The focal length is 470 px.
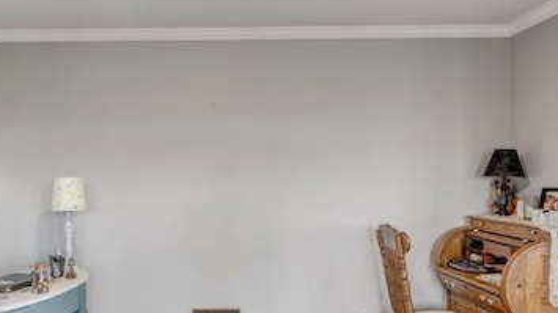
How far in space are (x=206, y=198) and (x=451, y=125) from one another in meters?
1.90

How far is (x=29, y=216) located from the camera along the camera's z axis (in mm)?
3291

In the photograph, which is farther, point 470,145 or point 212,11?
point 470,145

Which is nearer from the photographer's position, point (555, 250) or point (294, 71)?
point (555, 250)

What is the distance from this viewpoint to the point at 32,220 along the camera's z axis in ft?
10.8

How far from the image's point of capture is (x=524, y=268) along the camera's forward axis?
2824 millimetres

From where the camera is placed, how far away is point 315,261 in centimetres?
361

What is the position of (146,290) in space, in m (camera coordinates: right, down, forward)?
(-1.00, 1.01, 3.41)

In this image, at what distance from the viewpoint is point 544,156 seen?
136 inches

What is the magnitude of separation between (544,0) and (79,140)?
3.24m

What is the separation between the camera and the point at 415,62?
3.78 m

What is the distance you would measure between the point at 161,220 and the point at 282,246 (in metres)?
0.93

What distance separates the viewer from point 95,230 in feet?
11.0

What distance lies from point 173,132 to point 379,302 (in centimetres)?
200

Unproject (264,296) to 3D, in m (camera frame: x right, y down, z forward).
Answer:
(-0.12, 1.06, 3.54)

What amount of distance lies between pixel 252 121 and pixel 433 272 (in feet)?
5.75

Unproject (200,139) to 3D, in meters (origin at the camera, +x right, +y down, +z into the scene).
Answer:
(-0.60, -0.13, 3.53)

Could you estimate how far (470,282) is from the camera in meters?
3.22

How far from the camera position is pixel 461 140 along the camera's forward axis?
3791 mm

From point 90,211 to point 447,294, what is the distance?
2.71 meters

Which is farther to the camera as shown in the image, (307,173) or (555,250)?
(307,173)
